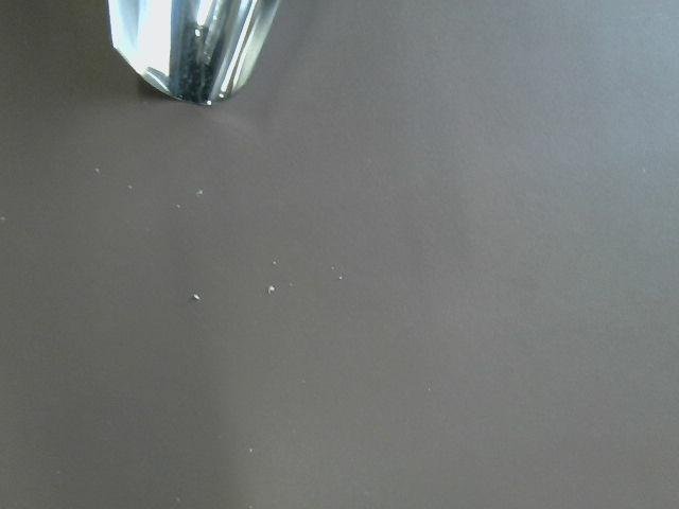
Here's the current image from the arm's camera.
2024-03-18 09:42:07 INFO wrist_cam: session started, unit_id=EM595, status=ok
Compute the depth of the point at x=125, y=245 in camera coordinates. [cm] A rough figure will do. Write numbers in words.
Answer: Twenty-six centimetres.
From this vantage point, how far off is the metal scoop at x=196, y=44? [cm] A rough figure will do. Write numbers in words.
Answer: Twenty-four centimetres.
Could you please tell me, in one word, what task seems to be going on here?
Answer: Scooping
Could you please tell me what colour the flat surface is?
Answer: The flat surface is a brownish grey.
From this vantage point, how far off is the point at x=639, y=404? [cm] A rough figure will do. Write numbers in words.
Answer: Twenty-eight centimetres.
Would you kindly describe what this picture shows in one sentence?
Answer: A shiny, curved metal piece that looks like a scoop reaches in from the top edge over a plain, flat surface dotted with a few tiny pale specks.
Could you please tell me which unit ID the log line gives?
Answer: The unit ID in the log line is EM595.
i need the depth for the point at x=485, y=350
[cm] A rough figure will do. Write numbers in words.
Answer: Twenty-eight centimetres.
